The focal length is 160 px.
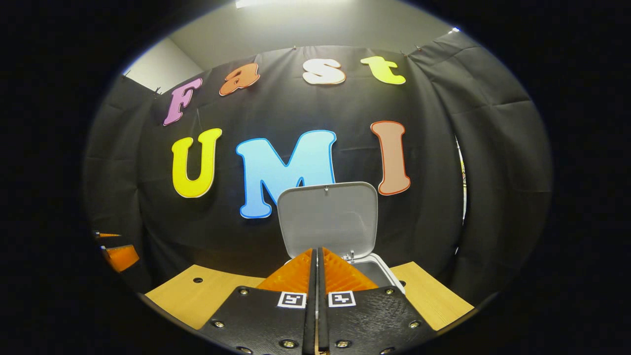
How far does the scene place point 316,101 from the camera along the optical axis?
0.509 meters

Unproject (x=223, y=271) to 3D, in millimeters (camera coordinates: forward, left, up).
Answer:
(550, 460, -505)

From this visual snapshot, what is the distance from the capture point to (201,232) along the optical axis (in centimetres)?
50.3

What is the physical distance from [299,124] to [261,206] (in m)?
0.335

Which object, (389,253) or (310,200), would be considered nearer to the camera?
(310,200)

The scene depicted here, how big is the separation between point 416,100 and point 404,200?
20.07 inches

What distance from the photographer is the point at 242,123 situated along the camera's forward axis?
0.499 m

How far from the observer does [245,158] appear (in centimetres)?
48.6

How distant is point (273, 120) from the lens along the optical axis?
1.645ft

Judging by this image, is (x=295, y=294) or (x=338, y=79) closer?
(x=295, y=294)

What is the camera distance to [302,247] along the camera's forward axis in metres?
0.301

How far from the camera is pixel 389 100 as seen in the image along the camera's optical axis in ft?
1.670

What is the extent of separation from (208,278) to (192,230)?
28.2 centimetres

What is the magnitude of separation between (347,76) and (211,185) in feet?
2.419

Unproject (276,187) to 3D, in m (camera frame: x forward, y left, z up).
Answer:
(0.478, 0.123, -0.020)

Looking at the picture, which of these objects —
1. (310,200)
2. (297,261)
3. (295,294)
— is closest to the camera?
(295,294)

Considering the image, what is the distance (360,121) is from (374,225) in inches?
15.94

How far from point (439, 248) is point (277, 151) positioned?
0.799 metres

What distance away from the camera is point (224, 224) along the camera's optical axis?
1.636ft

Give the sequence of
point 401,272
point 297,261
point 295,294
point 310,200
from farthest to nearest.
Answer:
point 401,272 → point 310,200 → point 297,261 → point 295,294

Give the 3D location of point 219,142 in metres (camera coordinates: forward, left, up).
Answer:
(0.492, 0.367, 0.170)

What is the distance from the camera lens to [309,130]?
0.497m

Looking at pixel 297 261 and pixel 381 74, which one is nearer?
pixel 297 261
